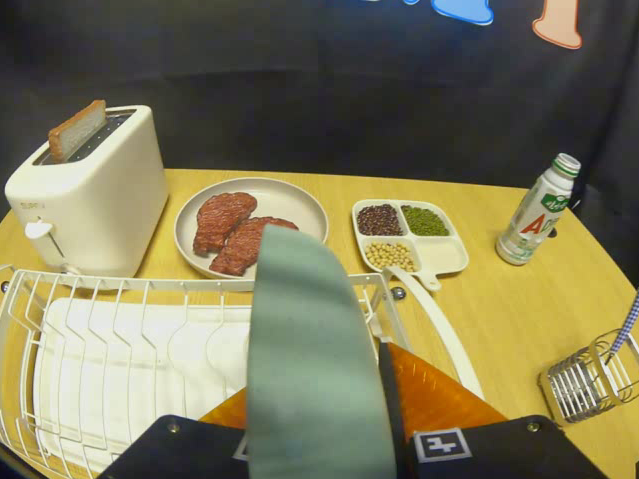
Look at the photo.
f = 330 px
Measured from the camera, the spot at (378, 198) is 0.510 metres away.
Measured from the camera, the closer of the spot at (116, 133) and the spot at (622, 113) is the spot at (116, 133).
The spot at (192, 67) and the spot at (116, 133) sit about 0.295 metres from each other.
